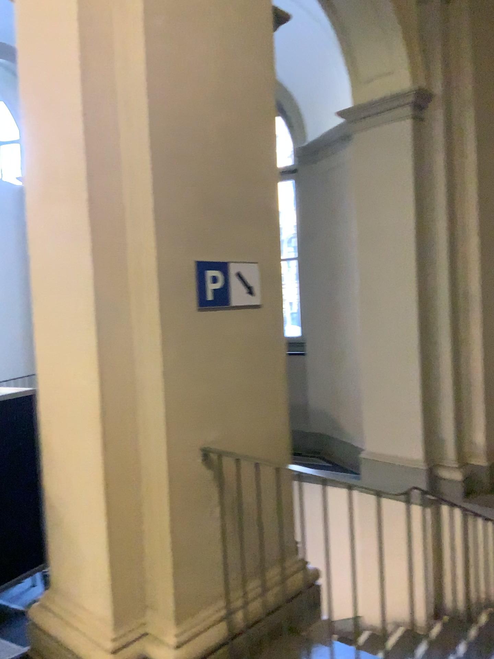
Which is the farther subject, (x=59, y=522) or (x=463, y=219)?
(x=463, y=219)

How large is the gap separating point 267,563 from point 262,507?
288mm

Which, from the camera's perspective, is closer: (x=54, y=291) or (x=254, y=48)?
(x=54, y=291)

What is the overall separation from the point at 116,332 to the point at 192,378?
0.39 metres

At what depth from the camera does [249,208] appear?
2709mm

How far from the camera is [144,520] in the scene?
7.70 ft

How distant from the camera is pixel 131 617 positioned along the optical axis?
2.35 meters

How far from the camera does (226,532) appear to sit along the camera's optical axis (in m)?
2.56

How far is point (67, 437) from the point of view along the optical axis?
2.38 m

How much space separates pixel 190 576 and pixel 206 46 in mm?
2380

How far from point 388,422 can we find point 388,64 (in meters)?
2.89

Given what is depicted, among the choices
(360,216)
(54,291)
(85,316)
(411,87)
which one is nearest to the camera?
(85,316)

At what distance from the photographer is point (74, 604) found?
2.41 m

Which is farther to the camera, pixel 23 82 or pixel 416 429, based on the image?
pixel 416 429

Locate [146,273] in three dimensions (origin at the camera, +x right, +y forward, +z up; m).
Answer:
(-0.41, 2.27, 0.20)

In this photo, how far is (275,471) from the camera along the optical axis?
2832 mm

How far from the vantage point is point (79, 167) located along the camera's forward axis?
222cm

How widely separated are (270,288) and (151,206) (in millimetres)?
815

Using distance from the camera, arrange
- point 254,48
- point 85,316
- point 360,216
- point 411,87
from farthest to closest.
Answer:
point 360,216
point 411,87
point 254,48
point 85,316

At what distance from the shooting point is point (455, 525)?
4305mm

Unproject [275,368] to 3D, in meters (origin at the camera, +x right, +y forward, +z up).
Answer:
(0.15, 2.83, -0.24)

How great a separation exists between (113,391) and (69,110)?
117 cm

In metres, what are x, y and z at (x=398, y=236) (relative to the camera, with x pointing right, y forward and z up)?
(1.24, 4.43, 0.69)
